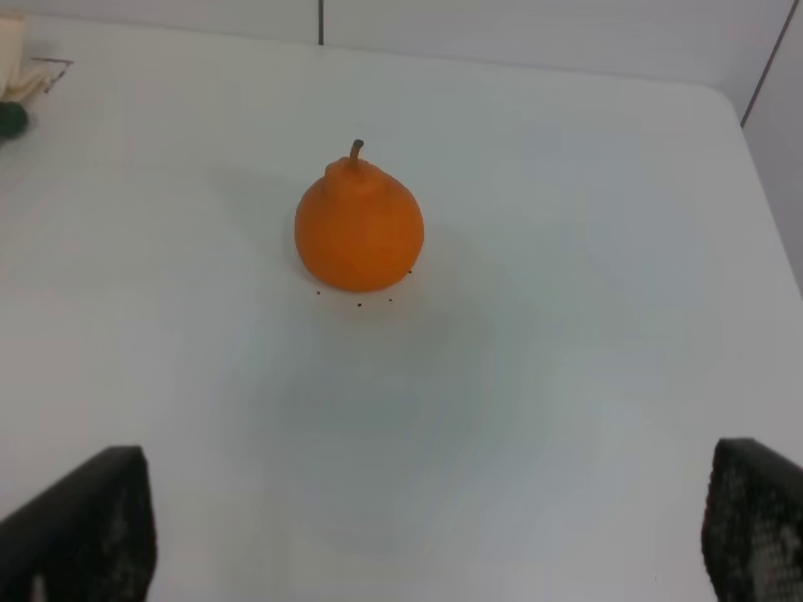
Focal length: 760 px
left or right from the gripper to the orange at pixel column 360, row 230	left
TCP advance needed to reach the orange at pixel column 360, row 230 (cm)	34.3
